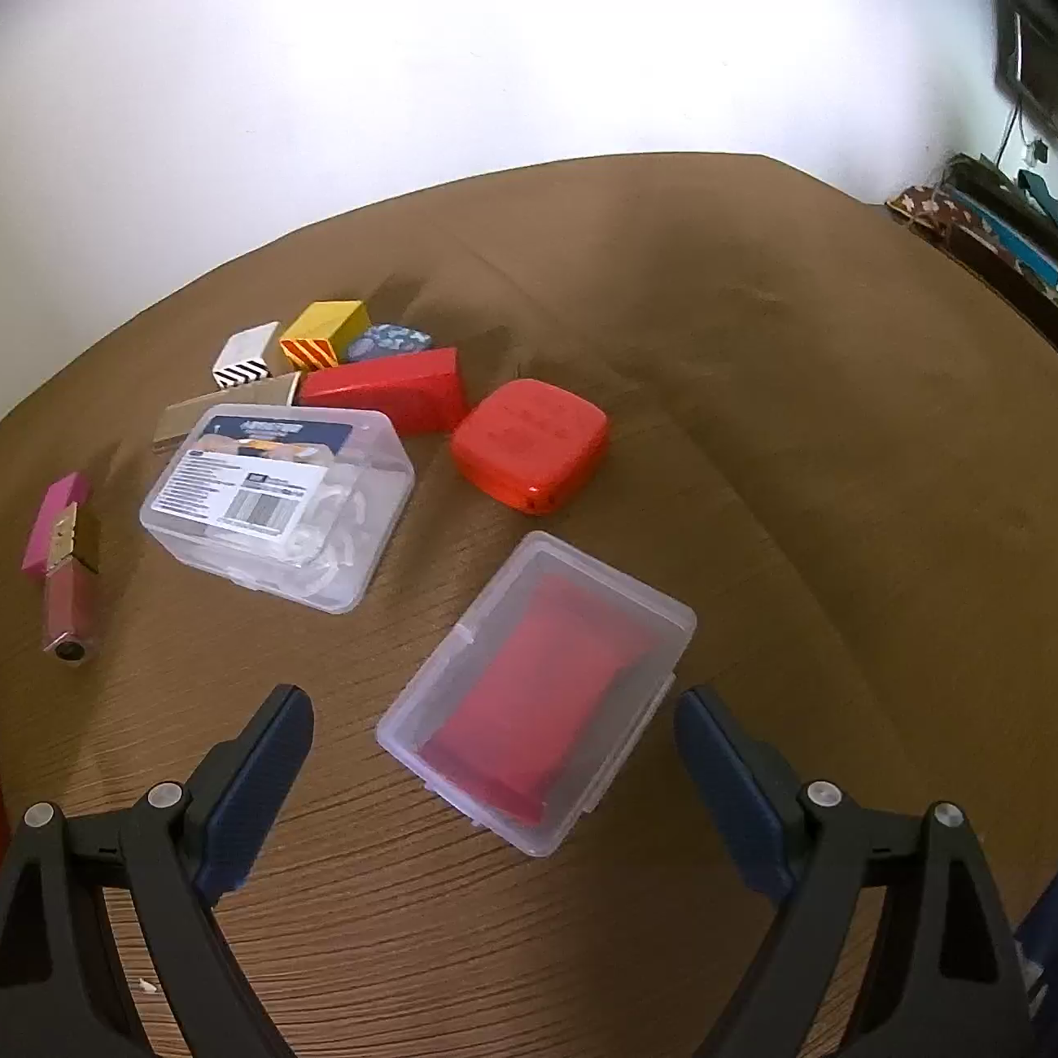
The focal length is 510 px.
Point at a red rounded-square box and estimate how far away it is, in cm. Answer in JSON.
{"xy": [531, 456], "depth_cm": 18.5}
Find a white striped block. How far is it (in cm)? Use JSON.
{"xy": [247, 359], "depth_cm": 23.5}
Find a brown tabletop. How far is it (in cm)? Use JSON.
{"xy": [782, 489], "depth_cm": 17.8}
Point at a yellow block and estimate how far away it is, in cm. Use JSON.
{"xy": [324, 330], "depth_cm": 22.6}
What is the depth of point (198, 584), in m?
0.195
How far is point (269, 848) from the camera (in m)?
0.134
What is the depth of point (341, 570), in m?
0.170
